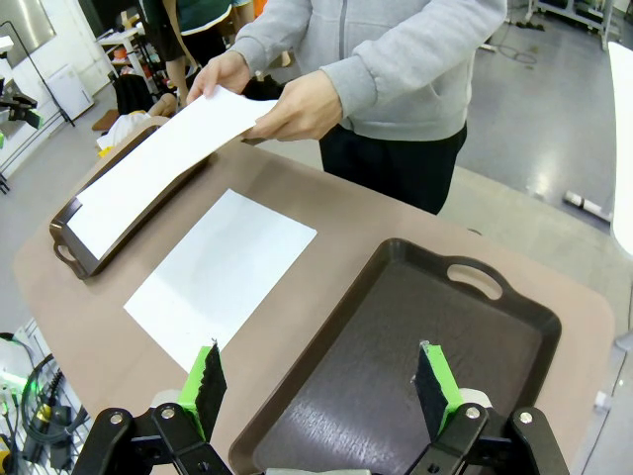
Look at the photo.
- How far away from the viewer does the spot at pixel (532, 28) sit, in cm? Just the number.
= 274.3
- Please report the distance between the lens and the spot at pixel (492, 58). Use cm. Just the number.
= 239.7
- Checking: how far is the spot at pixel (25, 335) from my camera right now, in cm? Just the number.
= 71.3
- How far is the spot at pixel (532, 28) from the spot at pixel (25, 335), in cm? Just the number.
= 448.0
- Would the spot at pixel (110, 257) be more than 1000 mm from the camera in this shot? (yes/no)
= no
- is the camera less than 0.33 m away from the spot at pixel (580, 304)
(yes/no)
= no
